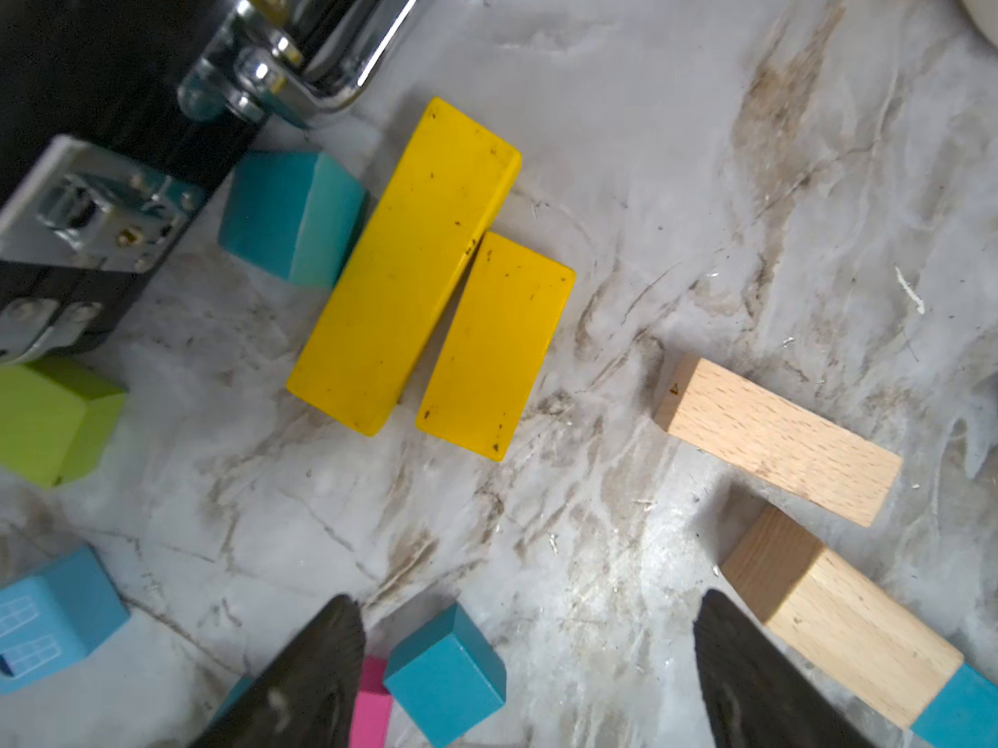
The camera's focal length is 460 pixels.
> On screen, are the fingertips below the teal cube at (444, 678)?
nope
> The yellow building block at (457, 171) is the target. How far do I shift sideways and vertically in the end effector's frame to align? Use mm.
20 to the left and 73 up
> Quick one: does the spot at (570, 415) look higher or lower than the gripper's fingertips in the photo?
higher
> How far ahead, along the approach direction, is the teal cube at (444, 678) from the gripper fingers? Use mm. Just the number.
25
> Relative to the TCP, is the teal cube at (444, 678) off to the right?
nope
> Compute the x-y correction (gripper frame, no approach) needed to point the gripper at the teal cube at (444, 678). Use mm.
27 to the left and 64 down
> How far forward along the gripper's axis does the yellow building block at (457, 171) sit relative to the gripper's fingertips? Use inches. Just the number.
2.9
